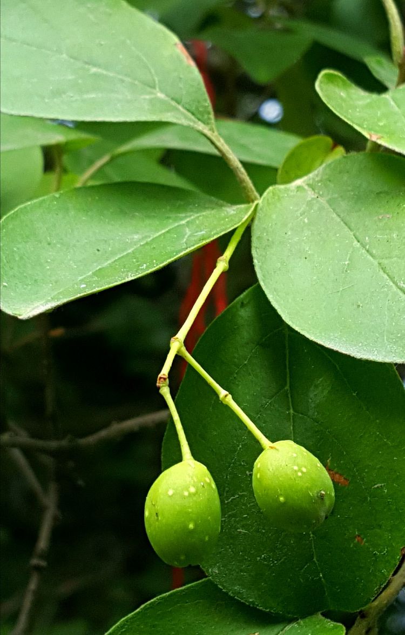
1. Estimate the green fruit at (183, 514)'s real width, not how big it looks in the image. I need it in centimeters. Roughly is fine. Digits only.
1
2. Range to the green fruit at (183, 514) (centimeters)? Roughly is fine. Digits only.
13
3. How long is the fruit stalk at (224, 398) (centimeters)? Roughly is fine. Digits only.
2
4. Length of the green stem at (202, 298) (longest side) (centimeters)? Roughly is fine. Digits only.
3
